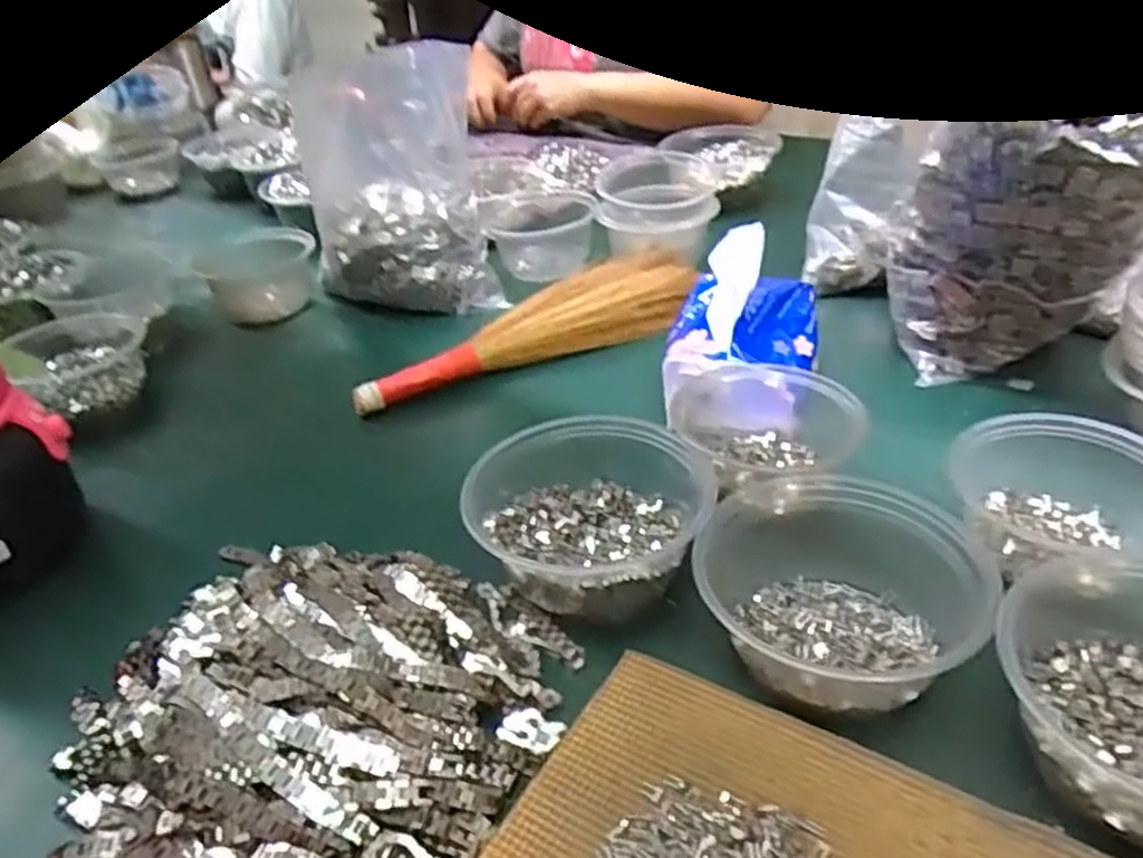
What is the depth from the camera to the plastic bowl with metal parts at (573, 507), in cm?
47.0
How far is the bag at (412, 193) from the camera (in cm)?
76.7
